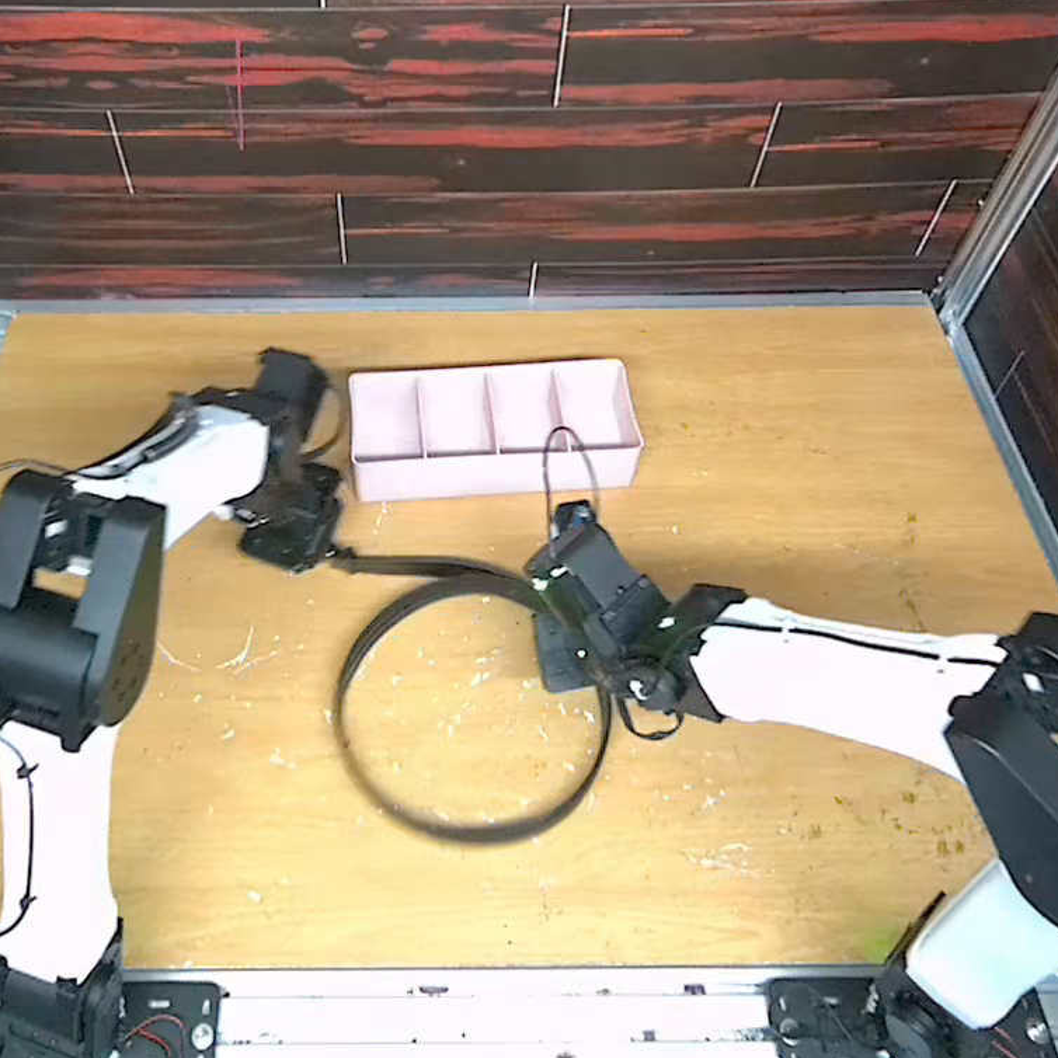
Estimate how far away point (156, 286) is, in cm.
124.0
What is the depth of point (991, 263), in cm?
118.5
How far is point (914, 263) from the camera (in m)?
1.222
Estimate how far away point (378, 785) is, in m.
0.873
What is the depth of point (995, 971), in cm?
58.3
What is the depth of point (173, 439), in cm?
67.7
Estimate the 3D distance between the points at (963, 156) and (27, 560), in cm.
102.0
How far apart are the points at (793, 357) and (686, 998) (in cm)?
68.2
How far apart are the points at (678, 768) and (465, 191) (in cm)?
61.1
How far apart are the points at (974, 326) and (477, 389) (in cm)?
63.3
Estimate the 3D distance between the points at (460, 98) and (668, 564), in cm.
50.6
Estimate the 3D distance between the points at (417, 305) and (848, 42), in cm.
53.1
